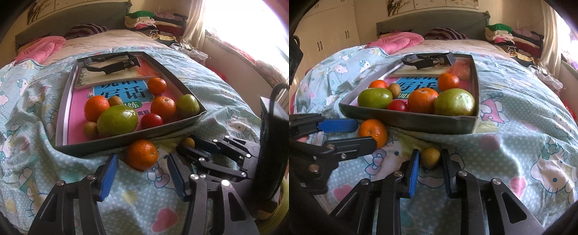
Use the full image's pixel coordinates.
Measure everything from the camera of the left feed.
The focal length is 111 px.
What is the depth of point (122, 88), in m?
0.217
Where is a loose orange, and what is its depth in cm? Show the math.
Position in the image: (142, 157)
Endpoints: (132, 168), (150, 142)
Apparent size = sqrt((150 - 132)^2 + (168 - 142)^2) = 32 px
Real size ≈ 3.8 cm
Depth = focal length * real size / apparent size = 111 * 3.8 / 32 = 13.2 cm
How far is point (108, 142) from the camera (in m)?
0.121
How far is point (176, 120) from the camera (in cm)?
16.3
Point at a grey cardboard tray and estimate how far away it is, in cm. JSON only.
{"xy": [126, 139], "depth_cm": 12.7}
